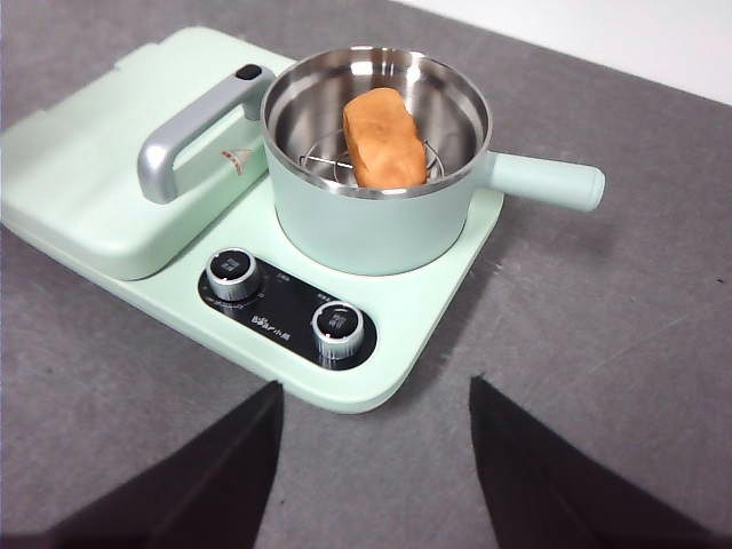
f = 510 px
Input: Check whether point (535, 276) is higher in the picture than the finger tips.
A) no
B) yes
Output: B
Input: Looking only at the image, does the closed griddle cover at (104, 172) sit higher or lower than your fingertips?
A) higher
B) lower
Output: A
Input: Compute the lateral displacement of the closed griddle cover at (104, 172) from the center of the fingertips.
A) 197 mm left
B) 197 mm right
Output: A
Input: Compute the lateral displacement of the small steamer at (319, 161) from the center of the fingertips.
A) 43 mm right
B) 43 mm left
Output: B
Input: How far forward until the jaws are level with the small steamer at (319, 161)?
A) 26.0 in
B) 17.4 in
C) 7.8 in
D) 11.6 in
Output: D
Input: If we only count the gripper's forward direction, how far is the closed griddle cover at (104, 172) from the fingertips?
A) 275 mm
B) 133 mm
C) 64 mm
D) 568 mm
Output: A
